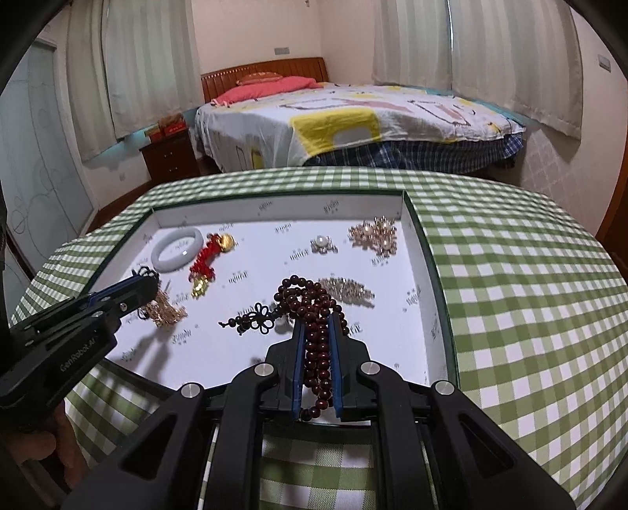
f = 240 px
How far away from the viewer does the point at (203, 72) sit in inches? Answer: 60.8
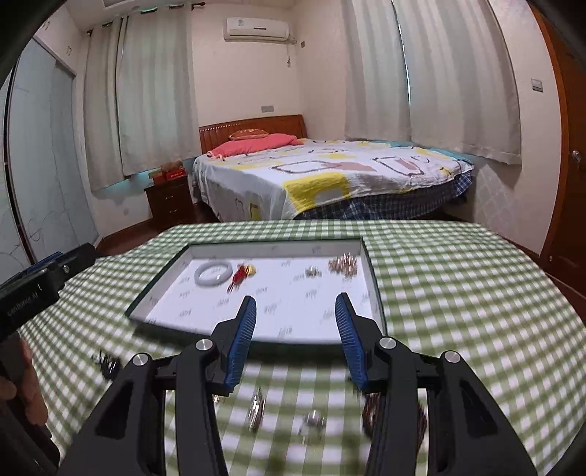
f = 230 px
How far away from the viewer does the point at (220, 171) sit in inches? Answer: 47.3
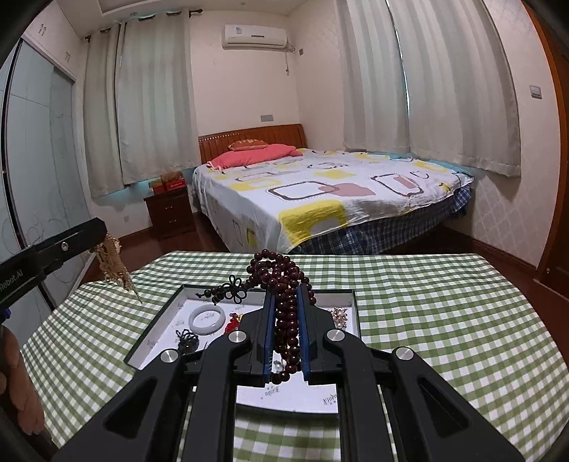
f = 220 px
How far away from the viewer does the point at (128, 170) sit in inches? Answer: 72.9
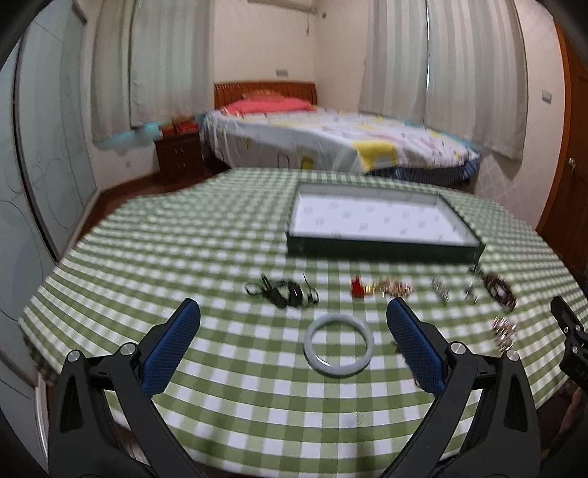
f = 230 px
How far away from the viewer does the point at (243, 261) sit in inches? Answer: 11.9
